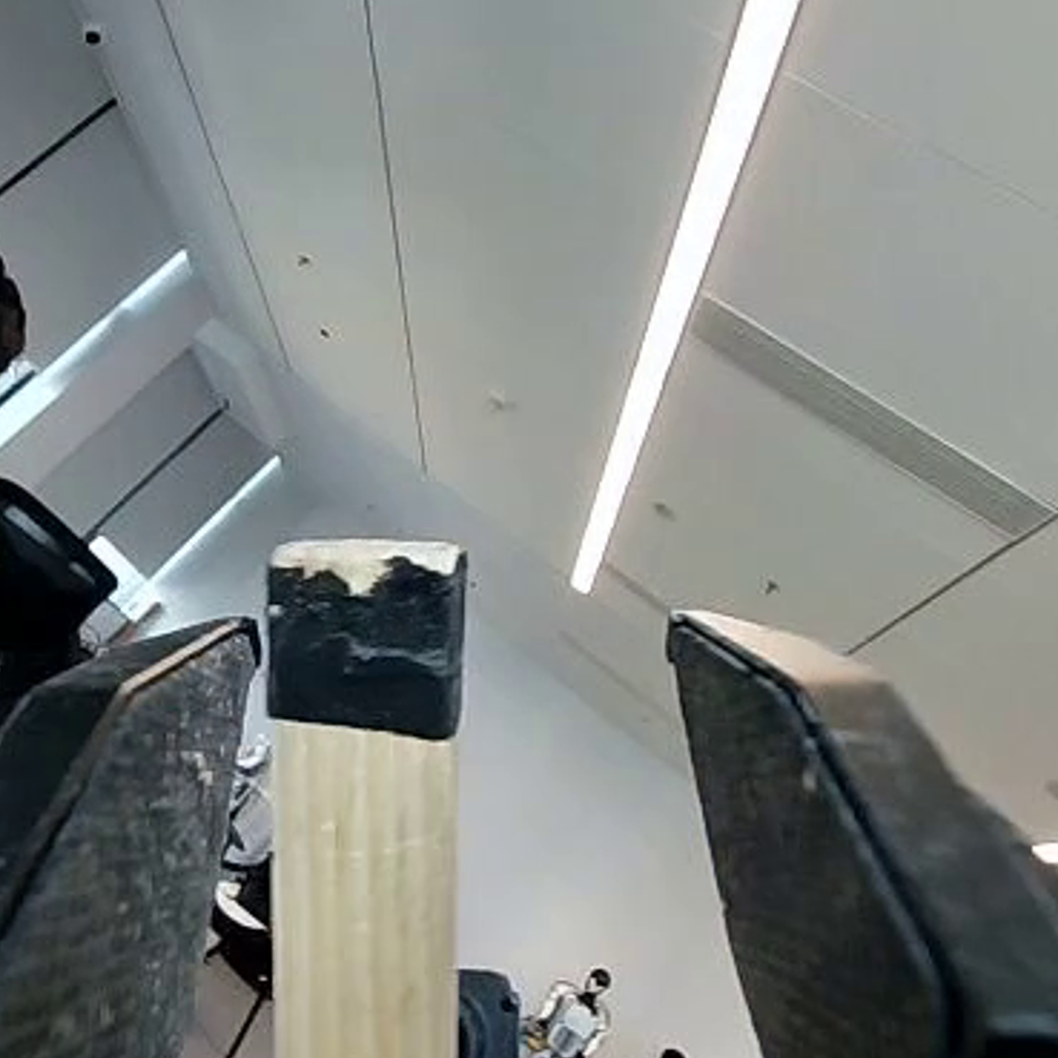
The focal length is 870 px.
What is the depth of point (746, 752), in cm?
7.9
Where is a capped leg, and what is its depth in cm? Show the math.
Location: (365, 844)
Edge pixels: (273, 877), (457, 877)
Apparent size = 457 − 273 = 184 px
Physical size ≈ 2.3 cm
Depth = focal length × physical size ÷ apparent size = 870 × 2.3 ÷ 184 = 10.9 cm
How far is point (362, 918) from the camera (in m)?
0.107
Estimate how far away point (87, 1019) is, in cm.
6.3
